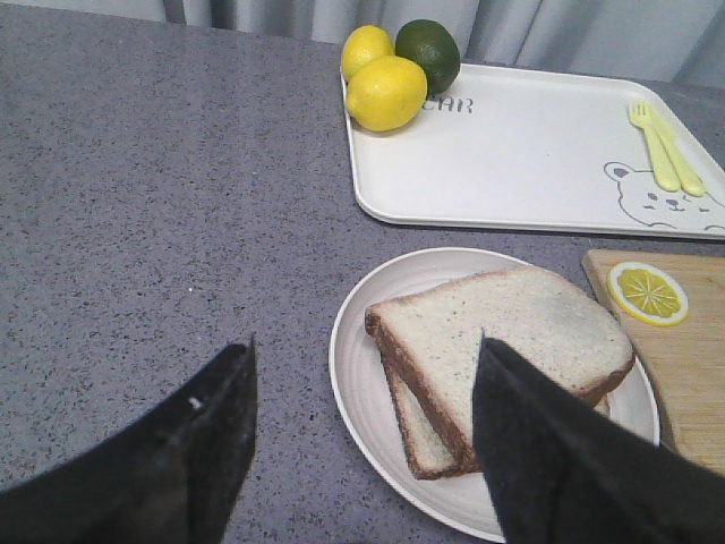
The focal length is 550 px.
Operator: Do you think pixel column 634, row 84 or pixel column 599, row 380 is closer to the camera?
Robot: pixel column 599, row 380
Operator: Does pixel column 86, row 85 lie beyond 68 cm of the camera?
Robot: No
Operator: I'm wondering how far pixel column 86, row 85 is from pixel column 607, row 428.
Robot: Close to 55.3 cm.
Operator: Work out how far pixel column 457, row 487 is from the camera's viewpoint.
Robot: About 30.5 cm from the camera.
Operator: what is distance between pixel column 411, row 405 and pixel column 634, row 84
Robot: roughly 52.9 cm
